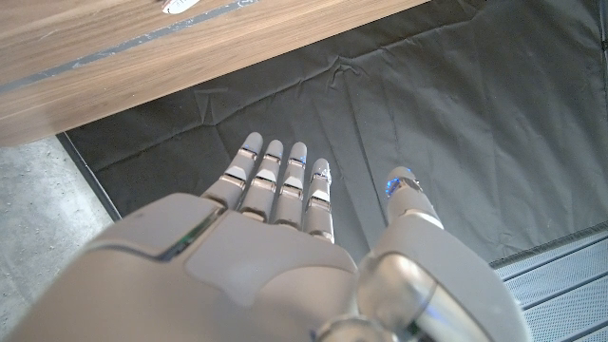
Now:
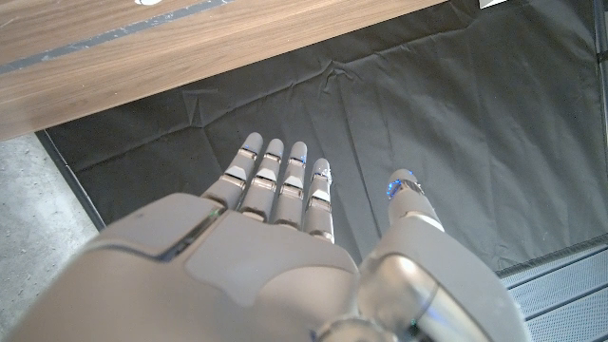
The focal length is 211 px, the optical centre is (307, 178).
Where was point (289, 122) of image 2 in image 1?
[297, 118]
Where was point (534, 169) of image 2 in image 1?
[538, 158]
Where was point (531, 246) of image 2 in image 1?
[535, 233]
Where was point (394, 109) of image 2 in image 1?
[400, 103]
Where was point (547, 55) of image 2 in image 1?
[552, 44]
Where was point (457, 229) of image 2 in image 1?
[462, 218]
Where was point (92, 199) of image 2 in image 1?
[111, 197]
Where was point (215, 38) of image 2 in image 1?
[228, 39]
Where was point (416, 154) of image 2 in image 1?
[422, 146]
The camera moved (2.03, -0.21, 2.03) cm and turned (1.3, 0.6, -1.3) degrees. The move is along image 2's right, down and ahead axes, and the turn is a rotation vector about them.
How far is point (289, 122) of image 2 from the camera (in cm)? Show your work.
Match in image 1: (297, 118)
Lens distortion: small
Corrected for the turn = (297, 118) rotated by (-1.3, -0.6, 1.3) degrees = (296, 123)
Shift in x = 296 − 289 = 7 px, too small to triangulate
Depth by eye ≈ 59.8 cm
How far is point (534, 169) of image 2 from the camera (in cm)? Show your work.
Match in image 1: (538, 158)
Lens distortion: small
Corrected for the turn = (538, 158) rotated by (-1.3, -0.6, 1.3) degrees = (533, 168)
Shift in x = 533 − 534 = -1 px, too small to triangulate
Depth by eye ≈ 67.6 cm
